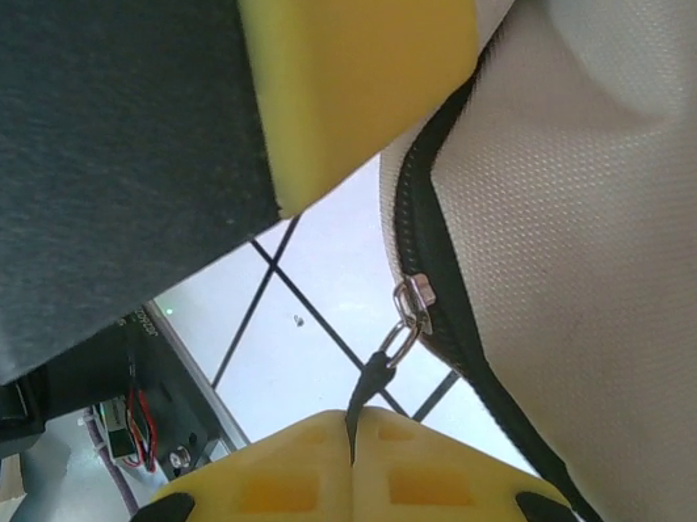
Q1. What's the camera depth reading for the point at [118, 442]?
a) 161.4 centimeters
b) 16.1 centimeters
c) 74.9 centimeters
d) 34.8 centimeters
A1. d)

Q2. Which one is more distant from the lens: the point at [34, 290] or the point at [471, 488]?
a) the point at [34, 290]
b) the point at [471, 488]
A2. b)

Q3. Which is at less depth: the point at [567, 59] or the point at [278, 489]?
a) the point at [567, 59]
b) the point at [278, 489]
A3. b)

